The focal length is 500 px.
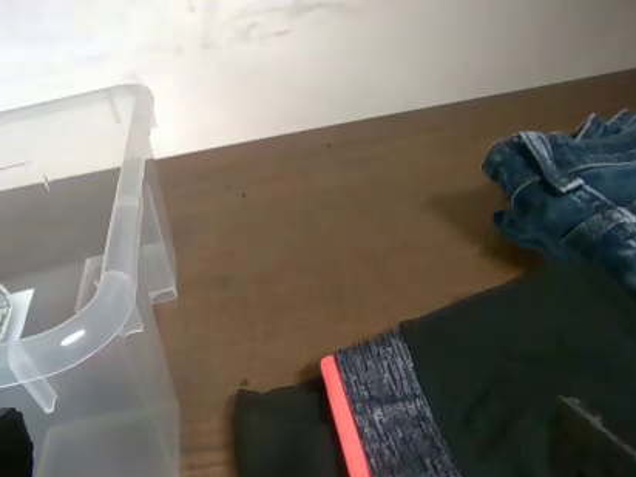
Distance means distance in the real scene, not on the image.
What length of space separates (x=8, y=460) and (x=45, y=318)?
313mm

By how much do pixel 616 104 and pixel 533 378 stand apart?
457 mm

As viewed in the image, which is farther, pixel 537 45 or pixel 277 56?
pixel 537 45

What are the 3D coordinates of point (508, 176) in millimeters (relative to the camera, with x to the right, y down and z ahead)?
(126, -41, 349)

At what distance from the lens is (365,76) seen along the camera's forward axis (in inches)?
23.29

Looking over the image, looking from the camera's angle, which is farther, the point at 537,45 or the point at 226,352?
the point at 537,45

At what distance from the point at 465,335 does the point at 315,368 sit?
9.2 cm

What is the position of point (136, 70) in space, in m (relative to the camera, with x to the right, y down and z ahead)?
(-0.199, -0.185, 0.535)

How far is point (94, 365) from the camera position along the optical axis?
6.59 inches

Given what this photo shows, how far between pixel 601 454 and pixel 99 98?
0.33 meters

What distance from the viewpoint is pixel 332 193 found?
47.5 centimetres

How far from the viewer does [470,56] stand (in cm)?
60.3

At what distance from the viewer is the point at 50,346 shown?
0.14 metres

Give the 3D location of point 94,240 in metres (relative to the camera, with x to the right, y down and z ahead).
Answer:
(-0.172, 0.001, 0.371)

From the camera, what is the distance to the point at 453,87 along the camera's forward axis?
621 millimetres

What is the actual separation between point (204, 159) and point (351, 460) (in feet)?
1.40

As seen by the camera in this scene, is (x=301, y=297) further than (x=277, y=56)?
No

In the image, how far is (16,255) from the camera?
360 mm

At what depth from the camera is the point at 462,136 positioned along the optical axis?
552 mm

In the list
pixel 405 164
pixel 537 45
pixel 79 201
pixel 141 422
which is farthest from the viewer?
pixel 537 45

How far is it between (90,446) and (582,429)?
173 millimetres

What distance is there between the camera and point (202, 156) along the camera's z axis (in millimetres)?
583

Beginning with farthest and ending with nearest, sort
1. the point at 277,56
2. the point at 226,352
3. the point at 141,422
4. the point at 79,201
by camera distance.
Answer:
the point at 277,56 > the point at 79,201 > the point at 226,352 > the point at 141,422
